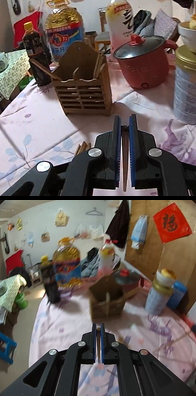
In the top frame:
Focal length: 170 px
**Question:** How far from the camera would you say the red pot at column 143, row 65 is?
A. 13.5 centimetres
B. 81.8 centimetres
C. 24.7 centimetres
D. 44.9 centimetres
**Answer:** D

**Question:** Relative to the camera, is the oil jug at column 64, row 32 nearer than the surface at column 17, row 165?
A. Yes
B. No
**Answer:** B

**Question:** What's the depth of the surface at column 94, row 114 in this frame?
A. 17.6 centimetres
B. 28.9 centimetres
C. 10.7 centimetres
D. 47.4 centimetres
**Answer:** D

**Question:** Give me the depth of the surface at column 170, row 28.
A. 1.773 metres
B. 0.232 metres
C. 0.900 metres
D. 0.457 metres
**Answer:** C

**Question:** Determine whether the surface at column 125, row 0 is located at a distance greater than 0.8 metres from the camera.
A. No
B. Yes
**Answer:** A

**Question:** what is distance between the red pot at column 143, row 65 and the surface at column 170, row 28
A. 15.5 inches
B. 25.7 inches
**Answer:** B

